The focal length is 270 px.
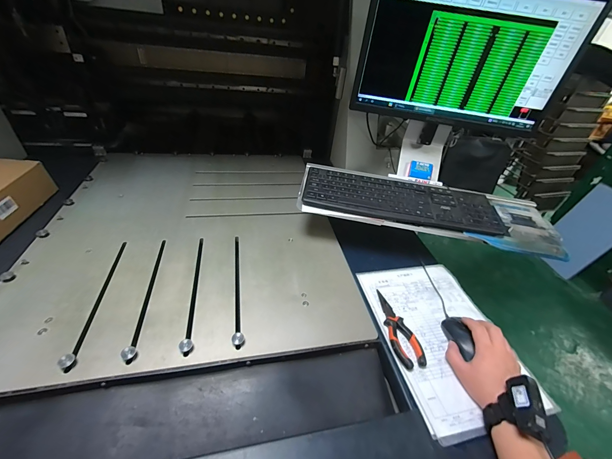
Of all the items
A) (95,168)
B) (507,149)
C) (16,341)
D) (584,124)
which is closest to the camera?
(16,341)

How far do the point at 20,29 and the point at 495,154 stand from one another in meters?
2.779

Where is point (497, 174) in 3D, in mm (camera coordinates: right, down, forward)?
(1594, -456, 2280)

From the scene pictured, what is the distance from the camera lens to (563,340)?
62.24 inches

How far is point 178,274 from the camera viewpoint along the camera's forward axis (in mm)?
540

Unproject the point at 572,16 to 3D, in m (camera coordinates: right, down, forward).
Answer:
(0.506, -0.404, 0.521)

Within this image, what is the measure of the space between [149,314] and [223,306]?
0.396ft

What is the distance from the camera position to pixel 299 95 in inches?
48.05

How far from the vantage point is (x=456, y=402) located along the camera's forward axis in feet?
1.364

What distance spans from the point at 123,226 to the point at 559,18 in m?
1.009

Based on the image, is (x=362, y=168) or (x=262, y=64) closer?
(x=362, y=168)

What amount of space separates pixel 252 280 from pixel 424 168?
0.533m

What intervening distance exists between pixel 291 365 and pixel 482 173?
2.390m

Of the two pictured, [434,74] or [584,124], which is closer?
[434,74]

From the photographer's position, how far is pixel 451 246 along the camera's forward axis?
214.4cm

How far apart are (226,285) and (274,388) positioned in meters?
0.204

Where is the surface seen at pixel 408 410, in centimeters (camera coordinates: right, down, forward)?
(15.4, 27.1, 41.0)

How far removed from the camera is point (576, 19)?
0.522 m

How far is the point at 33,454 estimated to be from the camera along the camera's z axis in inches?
13.59

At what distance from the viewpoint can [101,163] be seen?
86.6 cm

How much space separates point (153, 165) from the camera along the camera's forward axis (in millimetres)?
872

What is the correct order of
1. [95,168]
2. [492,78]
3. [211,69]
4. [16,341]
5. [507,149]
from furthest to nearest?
[507,149]
[211,69]
[95,168]
[492,78]
[16,341]

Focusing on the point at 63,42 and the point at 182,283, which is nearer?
the point at 182,283
